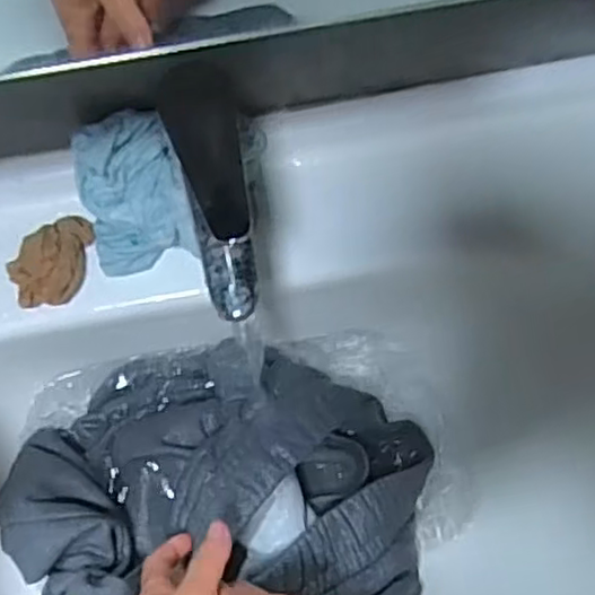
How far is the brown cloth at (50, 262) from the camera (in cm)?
55.2
